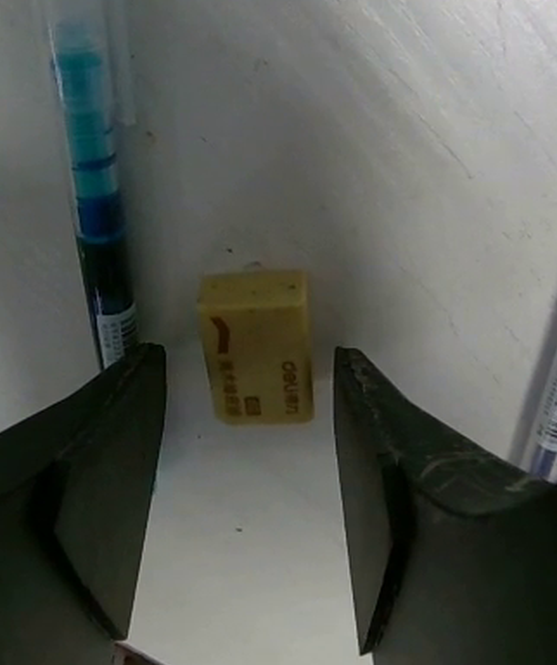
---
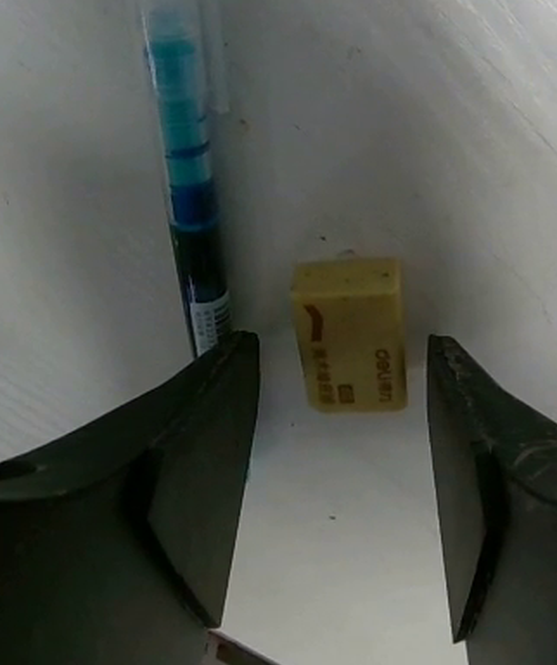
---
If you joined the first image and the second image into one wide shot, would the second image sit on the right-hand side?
No
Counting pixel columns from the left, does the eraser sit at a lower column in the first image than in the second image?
Yes
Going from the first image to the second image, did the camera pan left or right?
Left
